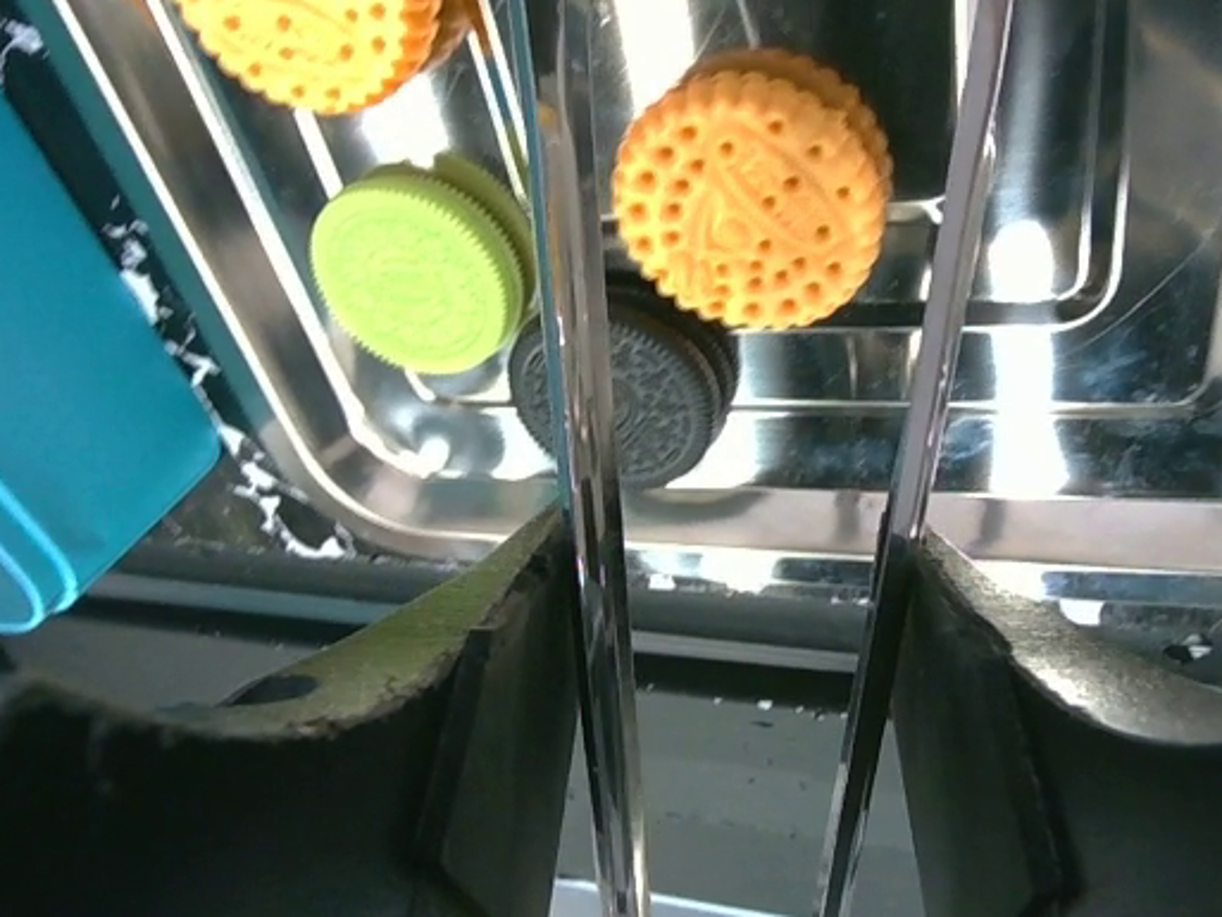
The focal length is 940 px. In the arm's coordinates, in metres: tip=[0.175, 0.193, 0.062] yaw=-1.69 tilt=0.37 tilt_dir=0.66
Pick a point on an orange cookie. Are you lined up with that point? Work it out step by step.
Orange cookie: at (753, 172)
Spot straight below the gripper: (803, 355)
Gap right in the picture ≈ -0.007 m
Gap up in the picture ≈ 0.043 m
Picture right, in the arm's axes = (cos(yaw), sin(yaw)) = (cos(-1.69), sin(-1.69)) = (-0.119, -0.993)
Picture up, in the arm's axes = (-sin(yaw), cos(yaw)) = (0.993, -0.119)
Move = gap right * picture right + gap up * picture up = -0.007 * (-0.119, -0.993) + 0.043 * (0.993, -0.119) = (0.044, 0.002) m
New position = tip + move = (0.175, 0.193) + (0.044, 0.002) = (0.219, 0.195) m
Distance to move = sqrt(0.044^2 + 0.002^2) = 0.044 m
Lined up (within 0.02 m)? 0.044 >= 0.02, so no
